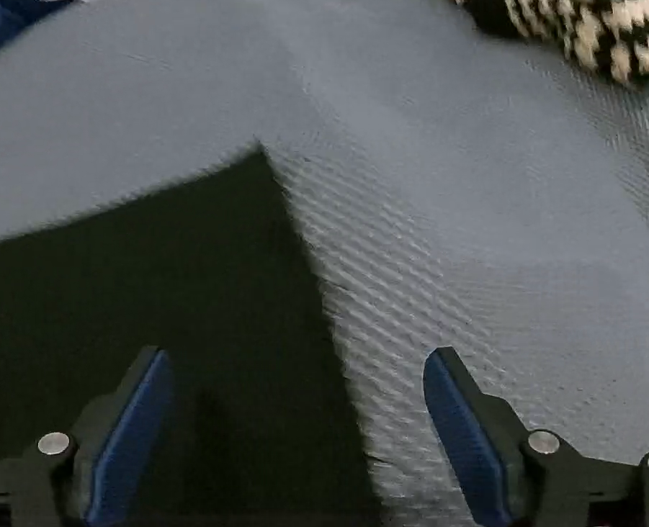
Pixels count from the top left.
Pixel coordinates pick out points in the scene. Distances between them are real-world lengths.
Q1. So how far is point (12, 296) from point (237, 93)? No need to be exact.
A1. 6 inches

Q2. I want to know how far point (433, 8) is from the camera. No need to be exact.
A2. 14 inches

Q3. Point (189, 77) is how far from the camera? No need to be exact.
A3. 9 inches

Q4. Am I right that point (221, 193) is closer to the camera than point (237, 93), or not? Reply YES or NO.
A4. YES

